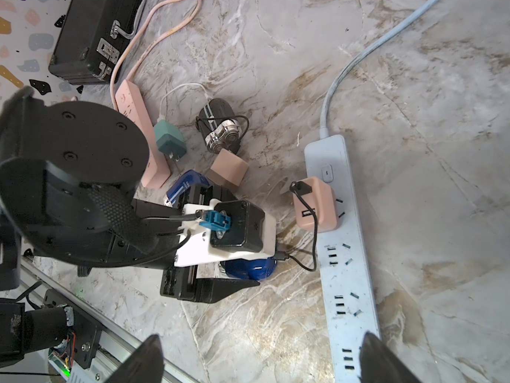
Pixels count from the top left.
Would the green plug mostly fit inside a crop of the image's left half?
Yes
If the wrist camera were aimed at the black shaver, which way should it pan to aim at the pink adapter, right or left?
Right
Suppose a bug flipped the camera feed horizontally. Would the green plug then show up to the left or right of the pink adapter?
Right
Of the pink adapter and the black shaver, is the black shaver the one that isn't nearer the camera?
Yes
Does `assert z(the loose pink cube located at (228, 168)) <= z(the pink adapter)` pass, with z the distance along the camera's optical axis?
No
